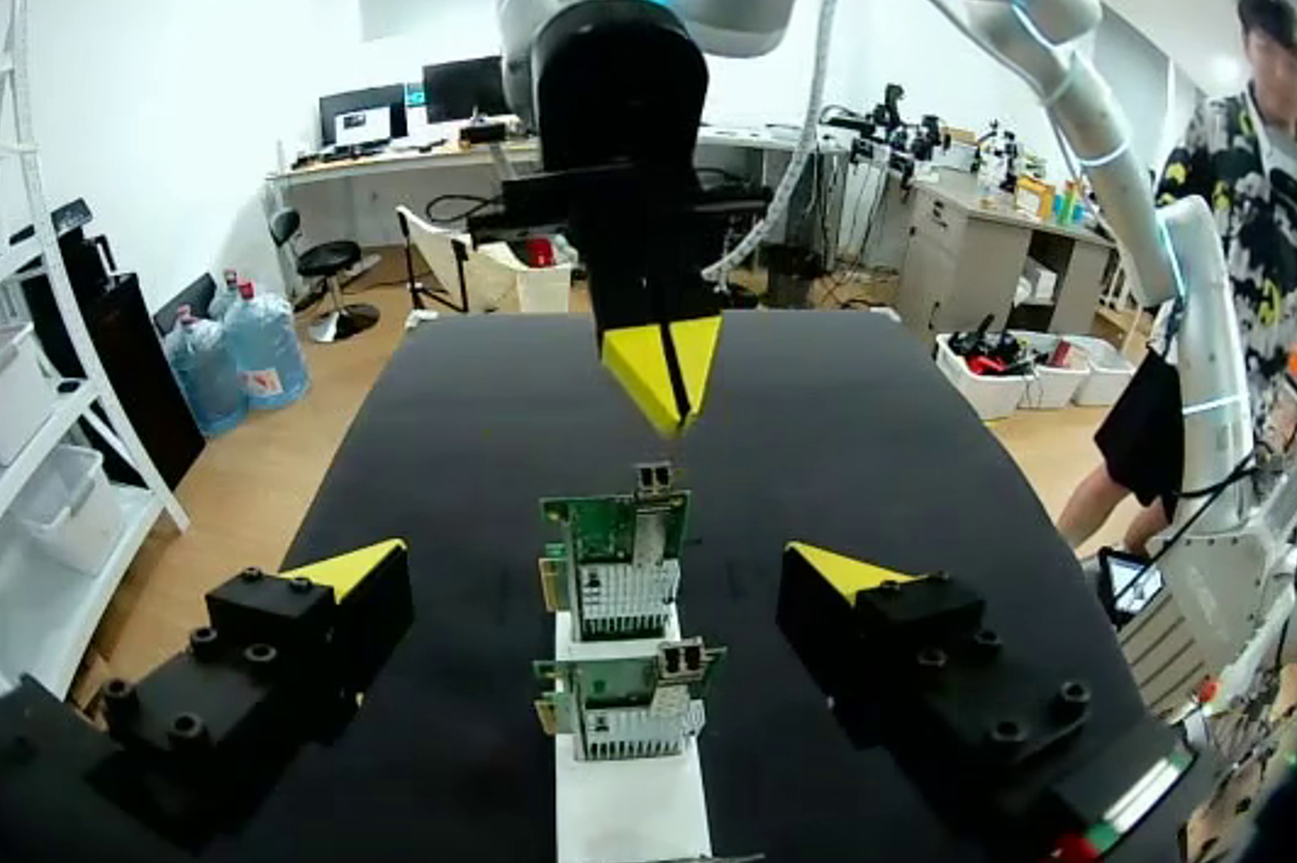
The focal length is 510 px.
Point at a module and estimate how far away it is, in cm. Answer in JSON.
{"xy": [613, 569], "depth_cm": 23.7}
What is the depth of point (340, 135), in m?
2.487
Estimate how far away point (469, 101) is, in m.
2.475
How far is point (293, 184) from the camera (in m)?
2.428
